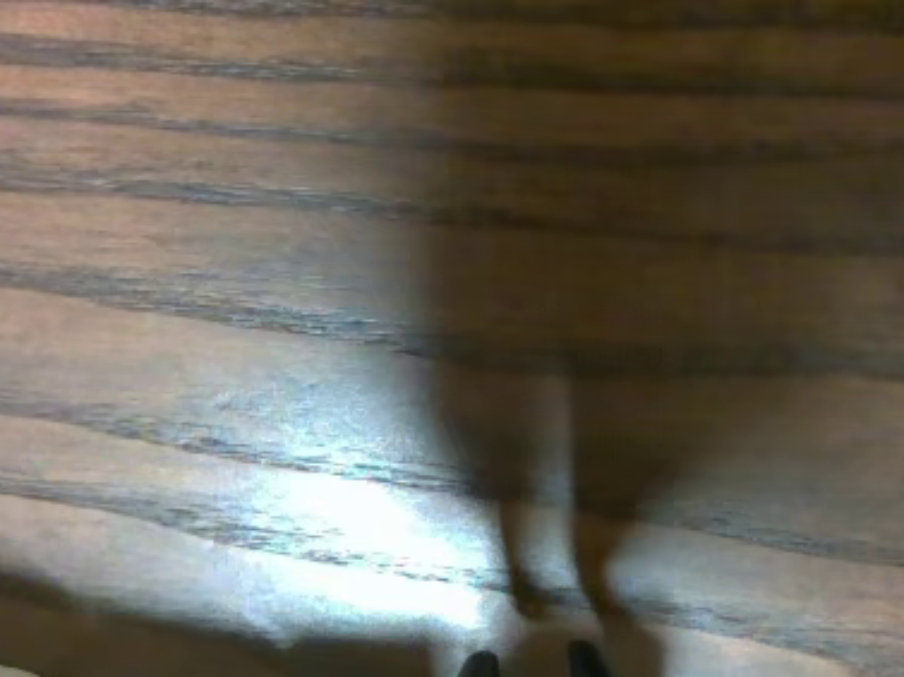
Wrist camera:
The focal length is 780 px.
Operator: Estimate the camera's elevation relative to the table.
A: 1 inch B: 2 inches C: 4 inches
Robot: C: 4 inches
